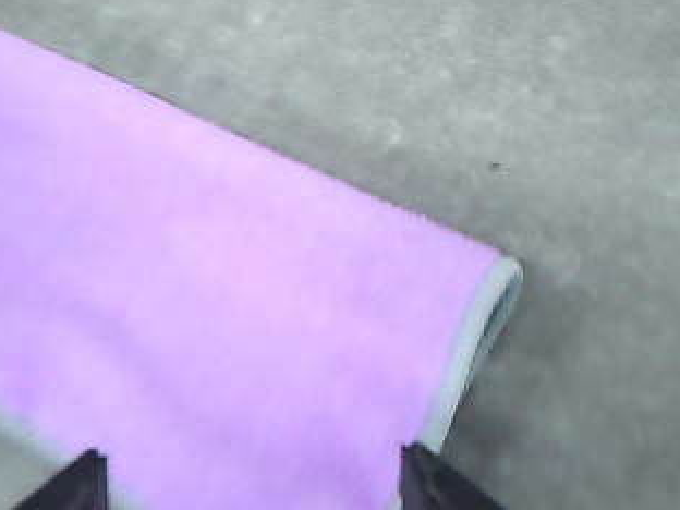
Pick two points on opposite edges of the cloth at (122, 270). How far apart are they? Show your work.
True size ≈ 10.9 cm
Edges: (33, 444), (200, 120)
Size in pixels = √((200 − 33)² + (444 − 120)²) = 365 px
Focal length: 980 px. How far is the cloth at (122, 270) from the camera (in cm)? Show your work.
Depth = focal length × true size ÷ size in pixels = 980 × 10.9 ÷ 365 = 29.3 cm
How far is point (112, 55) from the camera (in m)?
0.343
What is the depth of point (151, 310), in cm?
28.7
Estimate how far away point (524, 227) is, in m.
0.284
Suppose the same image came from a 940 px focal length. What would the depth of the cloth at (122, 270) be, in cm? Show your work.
Depth = focal length × true size ÷ size in pixels = 940 × 10.9 ÷ 365 = 28.1 cm
